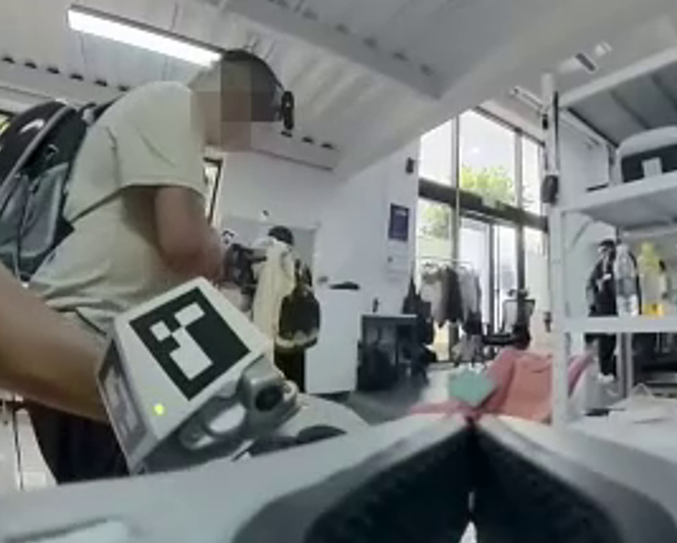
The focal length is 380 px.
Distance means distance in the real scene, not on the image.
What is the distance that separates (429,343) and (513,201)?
3000 mm

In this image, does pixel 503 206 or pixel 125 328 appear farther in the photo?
pixel 503 206

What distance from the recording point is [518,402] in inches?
75.12

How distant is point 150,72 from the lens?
3433 mm

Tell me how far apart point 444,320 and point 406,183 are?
6.463 feet

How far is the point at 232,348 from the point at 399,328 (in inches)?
181.27

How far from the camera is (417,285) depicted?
17.172ft

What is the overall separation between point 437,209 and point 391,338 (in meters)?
2.079

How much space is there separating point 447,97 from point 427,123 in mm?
451

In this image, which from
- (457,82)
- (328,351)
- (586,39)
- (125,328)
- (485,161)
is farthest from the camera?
(485,161)

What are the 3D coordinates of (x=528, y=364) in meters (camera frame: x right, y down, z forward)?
(1.047, 0.561, 1.990)

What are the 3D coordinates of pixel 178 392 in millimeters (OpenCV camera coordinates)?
(-89, 65, 216)

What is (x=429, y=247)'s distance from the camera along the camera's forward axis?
541.8 cm

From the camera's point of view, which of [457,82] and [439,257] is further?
[439,257]

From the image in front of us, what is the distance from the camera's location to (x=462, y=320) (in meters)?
5.169

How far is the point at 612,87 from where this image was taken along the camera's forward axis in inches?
41.87

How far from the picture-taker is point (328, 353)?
4.404 metres

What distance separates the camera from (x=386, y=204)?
5052 mm

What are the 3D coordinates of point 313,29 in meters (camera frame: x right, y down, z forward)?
(-0.271, -1.683, 2.483)

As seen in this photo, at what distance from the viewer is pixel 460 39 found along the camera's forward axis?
2.408 m

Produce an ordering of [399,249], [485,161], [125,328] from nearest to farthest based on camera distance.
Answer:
[125,328] < [399,249] < [485,161]

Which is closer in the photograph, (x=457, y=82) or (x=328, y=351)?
(x=457, y=82)

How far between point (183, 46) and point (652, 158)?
2.826 meters
